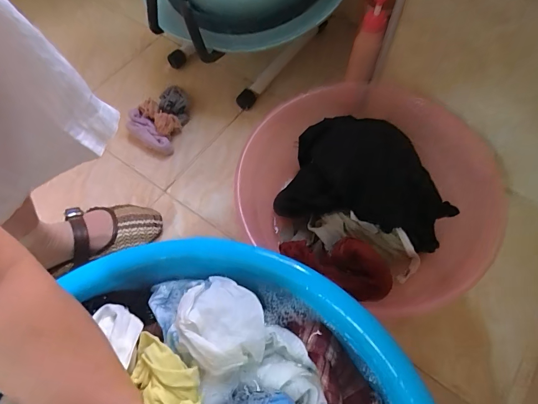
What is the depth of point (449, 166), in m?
0.47
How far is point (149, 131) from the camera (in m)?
0.62
